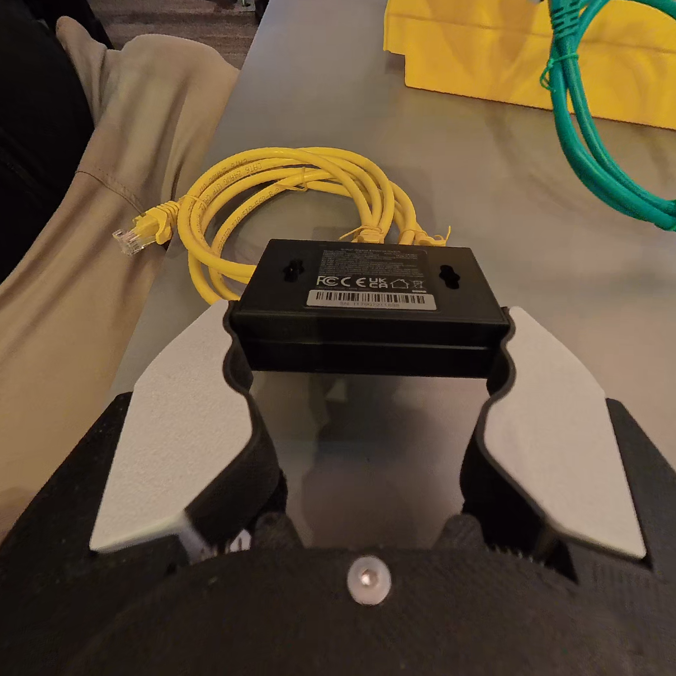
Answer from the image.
1. Which is farther from the spot the photo was taken from, the black switch at (x=368, y=295) or the grey table at (x=450, y=177)?
the grey table
2. Does the gap between the lens and the spot at (x=164, y=380) exceed 20cm? Write 1 for yes and 0 for no.
0
3. Could you check which is nearer to the camera, the yellow plastic bin at (x=497, y=37) or the spot at (x=102, y=507)?
the spot at (x=102, y=507)
